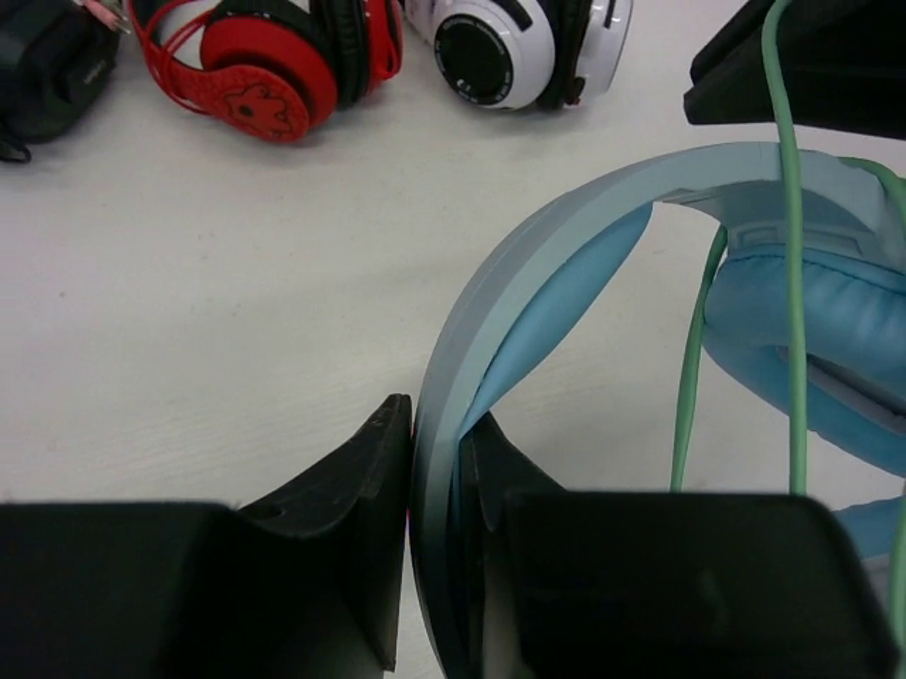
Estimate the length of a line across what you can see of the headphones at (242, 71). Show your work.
Real size ≈ 15.7 cm
Edge pixels: (150, 71), (398, 71)
Apparent size = 398 - 150 = 248 px
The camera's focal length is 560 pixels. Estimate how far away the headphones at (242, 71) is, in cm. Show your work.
Distance from the camera = focal length * real size / apparent size = 560 * 15.7 / 248 = 35.5 cm
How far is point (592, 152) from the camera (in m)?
0.448
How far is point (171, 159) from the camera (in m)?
0.372
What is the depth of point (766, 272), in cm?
15.4
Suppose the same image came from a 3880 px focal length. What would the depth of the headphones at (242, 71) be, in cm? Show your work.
Distance from the camera = focal length * real size / apparent size = 3880 * 15.7 / 248 = 245.6 cm
